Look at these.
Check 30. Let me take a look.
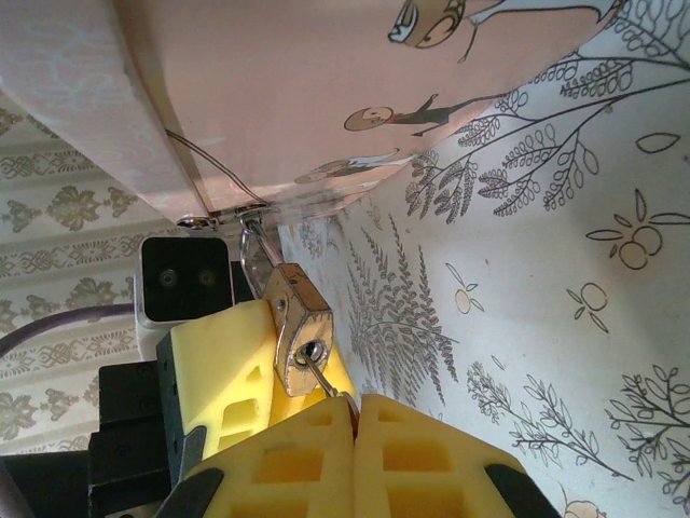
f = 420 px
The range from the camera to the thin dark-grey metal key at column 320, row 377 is 122 mm.
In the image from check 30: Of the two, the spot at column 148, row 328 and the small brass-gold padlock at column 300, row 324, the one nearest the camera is the small brass-gold padlock at column 300, row 324.
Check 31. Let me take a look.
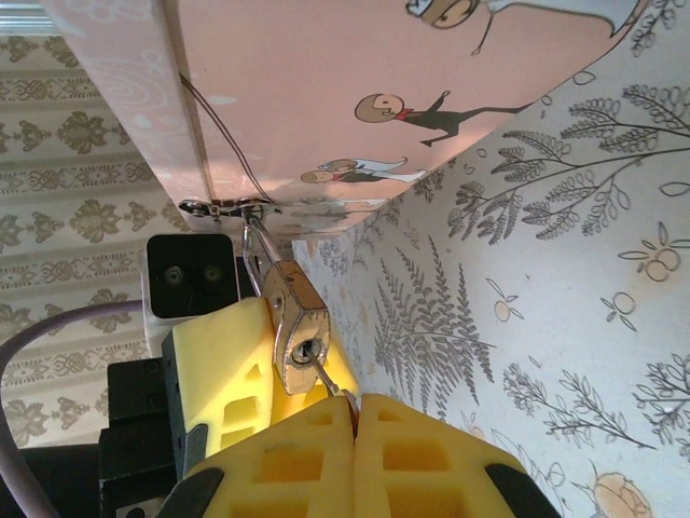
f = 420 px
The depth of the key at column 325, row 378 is 122 mm.
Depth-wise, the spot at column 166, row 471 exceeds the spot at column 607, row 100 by 57 mm.
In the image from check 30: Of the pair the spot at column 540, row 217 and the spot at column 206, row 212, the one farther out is the spot at column 206, row 212.
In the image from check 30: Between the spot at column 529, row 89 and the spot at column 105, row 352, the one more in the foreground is the spot at column 529, row 89.
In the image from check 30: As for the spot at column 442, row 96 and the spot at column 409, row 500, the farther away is the spot at column 442, row 96.
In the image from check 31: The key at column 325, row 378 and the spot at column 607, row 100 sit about 103 mm from each other.
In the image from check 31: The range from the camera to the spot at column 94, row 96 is 665 mm.
